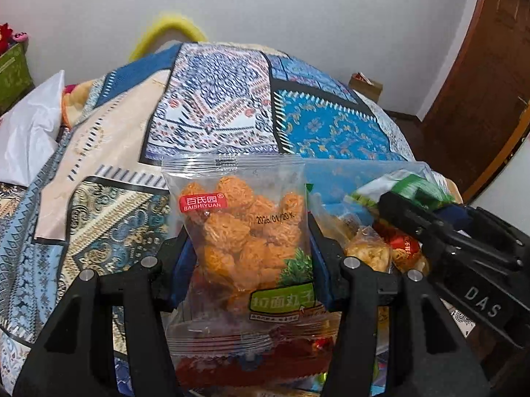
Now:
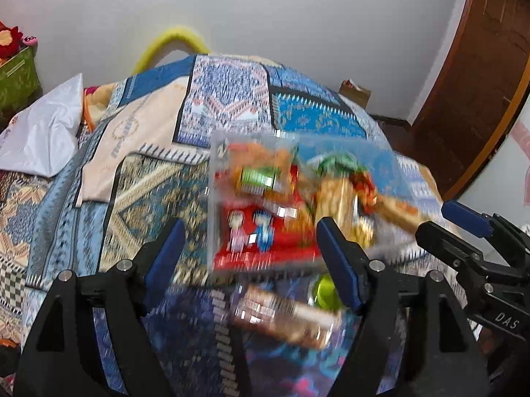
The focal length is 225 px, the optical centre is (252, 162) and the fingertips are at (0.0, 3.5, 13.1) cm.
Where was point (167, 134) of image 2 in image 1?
[132, 151]
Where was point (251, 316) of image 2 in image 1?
out of view
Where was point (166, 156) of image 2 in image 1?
[130, 180]
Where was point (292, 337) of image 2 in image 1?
out of view
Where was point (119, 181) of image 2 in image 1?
[73, 216]
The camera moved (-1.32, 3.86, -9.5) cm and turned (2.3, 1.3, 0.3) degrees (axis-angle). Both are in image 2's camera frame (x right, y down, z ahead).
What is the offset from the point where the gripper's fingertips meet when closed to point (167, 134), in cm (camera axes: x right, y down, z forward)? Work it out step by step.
Same point in image 1: (132, 151)
Lens distortion: too large to triangulate
Depth ≈ 32.4 cm
Right of the camera ≈ -12.9 cm
Down from the camera ≈ -4.3 cm
From the fingertips = (right, down, depth) - fingertips = (-12.9, -4.3, 32.4) - (0.0, 3.5, 13.1) = (-12.9, -7.8, 19.3) cm
Between the fingers? no
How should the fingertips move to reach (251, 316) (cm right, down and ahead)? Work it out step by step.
Same point in image 1: out of view, so can't triangulate
Depth ≈ 16.7 cm
Right of the camera ≈ 0.0 cm
Down from the camera ≈ 13.8 cm
From the fingertips = (right, down, depth) - fingertips = (0.0, 13.8, 16.7) - (0.0, 3.5, 13.1) = (0.0, 10.3, 3.6) cm
Between the fingers? no
